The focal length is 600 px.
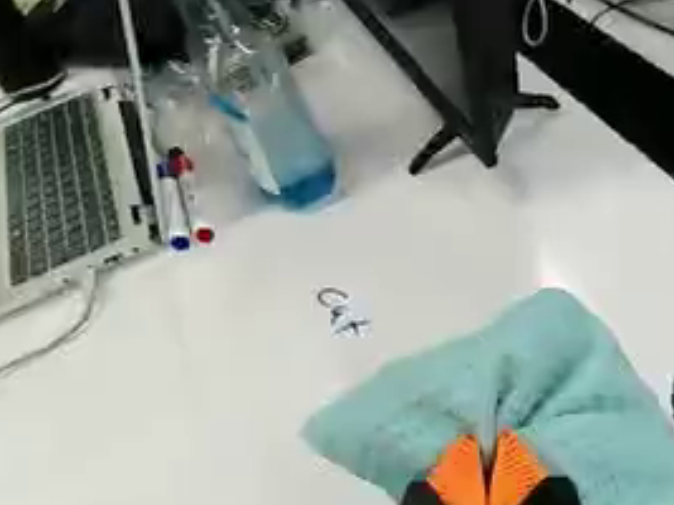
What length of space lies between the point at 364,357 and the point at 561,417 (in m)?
0.271

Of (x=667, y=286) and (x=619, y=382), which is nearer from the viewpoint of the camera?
(x=619, y=382)

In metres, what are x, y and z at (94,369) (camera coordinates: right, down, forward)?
(-0.186, 0.096, 0.520)

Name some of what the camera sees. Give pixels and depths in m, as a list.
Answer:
- spray bottle (243, 84): 0.510 m
- open laptop (56, 198): 0.678 m
- small dark scribble (342, 314): 0.480 m
- towel (599, 410): 0.178 m

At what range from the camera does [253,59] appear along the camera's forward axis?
20.02 inches

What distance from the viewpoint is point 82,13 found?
2.708 feet

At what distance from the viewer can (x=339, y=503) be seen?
370 mm

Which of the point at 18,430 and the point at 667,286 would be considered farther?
the point at 18,430

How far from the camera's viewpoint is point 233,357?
0.484 m

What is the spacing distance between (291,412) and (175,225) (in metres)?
0.234

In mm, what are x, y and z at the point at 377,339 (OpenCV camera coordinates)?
(30, 65, 451)

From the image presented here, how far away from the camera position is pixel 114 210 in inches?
24.93

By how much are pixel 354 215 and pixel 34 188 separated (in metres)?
0.345

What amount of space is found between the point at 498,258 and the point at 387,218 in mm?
112

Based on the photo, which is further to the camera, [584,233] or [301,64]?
[301,64]

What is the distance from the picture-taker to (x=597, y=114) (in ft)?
1.927

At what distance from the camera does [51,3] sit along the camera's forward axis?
83.1cm

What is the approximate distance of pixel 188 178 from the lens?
639 millimetres
